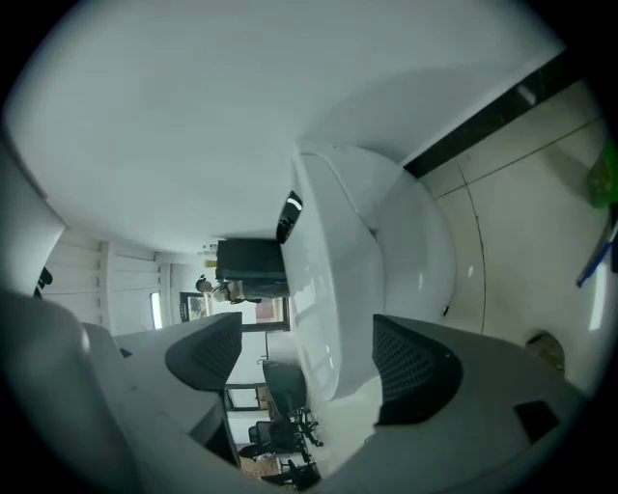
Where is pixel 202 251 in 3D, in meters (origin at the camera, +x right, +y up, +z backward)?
(-1.062, -0.071, -1.333)

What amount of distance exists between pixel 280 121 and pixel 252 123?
0.065 meters

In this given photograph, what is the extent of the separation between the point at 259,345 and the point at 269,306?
1.018m

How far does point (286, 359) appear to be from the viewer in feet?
7.757

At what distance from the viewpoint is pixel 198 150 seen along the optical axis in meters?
0.304

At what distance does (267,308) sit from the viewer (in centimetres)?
328.4

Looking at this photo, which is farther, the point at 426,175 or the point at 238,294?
the point at 238,294

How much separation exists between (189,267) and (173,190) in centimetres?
306.1

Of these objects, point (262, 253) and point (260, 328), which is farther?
point (260, 328)

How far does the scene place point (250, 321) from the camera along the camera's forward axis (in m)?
3.081

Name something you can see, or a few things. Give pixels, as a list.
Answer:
- toilet lid (318, 280)

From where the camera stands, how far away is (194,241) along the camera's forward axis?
1.507 meters

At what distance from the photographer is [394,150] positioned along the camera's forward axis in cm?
33.3

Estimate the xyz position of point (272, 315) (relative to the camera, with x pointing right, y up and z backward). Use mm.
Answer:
(-771, -1716, -3294)

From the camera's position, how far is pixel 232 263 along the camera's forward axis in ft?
4.452

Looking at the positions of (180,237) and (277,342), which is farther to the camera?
(277,342)

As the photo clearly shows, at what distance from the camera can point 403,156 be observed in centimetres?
35.3

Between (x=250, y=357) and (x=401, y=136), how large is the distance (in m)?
4.246
